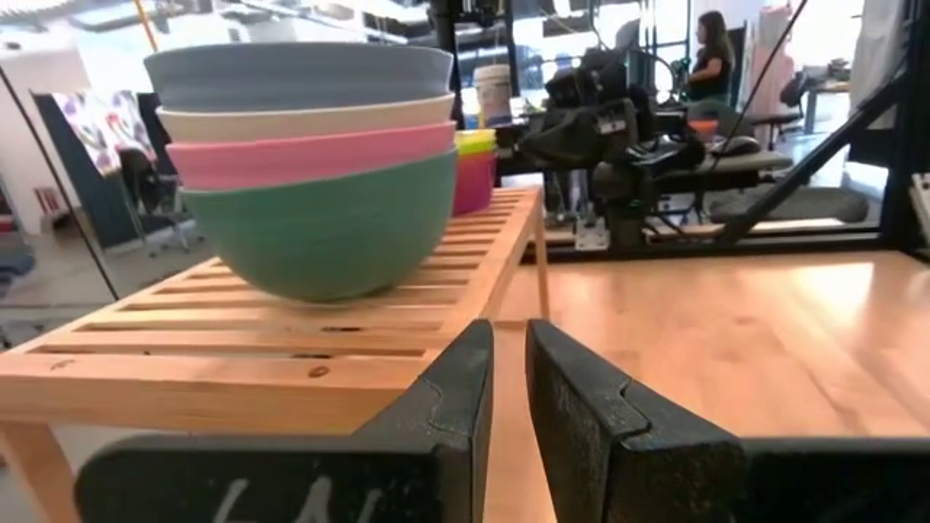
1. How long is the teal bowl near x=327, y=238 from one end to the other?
11.5 centimeters
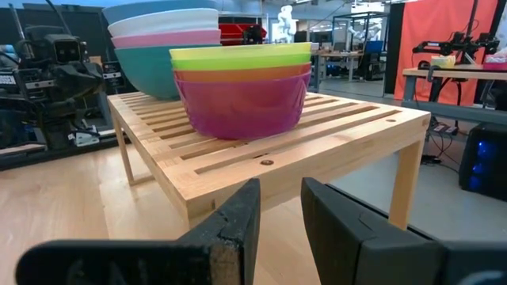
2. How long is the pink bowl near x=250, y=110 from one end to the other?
9.5 centimeters
